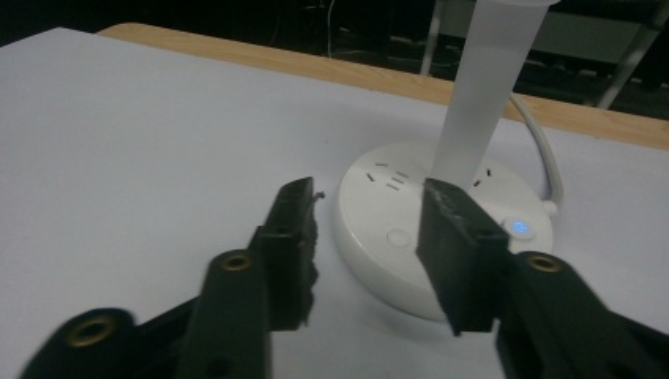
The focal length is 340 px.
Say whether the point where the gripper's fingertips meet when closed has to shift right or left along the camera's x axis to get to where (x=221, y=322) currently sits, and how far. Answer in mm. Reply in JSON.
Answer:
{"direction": "left", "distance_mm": 27}

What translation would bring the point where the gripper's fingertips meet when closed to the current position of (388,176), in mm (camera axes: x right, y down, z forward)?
(23, -14, 89)

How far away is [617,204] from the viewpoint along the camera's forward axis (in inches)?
9.28

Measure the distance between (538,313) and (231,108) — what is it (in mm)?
293

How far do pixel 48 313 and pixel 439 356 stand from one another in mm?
189

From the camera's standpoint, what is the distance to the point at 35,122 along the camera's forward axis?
27.8cm

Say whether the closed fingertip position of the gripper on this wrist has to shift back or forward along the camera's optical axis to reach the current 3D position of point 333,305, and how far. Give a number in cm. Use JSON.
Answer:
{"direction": "forward", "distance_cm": 6.2}

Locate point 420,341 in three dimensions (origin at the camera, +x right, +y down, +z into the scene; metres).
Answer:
(0.041, 0.073, 0.163)

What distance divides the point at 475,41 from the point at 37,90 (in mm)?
375

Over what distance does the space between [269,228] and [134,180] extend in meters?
0.198

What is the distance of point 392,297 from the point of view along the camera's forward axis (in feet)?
0.546

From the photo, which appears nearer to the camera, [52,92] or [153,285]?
[153,285]

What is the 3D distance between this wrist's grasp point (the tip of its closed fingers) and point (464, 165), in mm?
74

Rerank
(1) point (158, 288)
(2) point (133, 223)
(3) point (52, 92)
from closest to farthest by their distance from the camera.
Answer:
(1) point (158, 288)
(2) point (133, 223)
(3) point (52, 92)

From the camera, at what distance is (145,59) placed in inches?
14.44

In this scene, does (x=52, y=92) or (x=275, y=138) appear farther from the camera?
(x=52, y=92)

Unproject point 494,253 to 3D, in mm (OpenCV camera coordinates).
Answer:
(33, 13, 71)

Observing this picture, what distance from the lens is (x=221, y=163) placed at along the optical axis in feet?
0.823

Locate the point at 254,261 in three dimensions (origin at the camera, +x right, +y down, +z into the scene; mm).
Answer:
(-16, 15, 71)

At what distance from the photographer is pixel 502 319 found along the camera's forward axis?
0.237 ft

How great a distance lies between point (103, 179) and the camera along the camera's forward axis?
0.234m

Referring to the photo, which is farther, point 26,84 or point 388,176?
point 26,84

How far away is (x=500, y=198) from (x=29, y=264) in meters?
0.261

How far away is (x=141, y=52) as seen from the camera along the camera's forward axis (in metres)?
0.379

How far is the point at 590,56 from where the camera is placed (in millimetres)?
1606

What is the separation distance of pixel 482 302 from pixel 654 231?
22.5 centimetres

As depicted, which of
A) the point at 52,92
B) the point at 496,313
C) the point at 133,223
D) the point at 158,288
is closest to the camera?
the point at 496,313
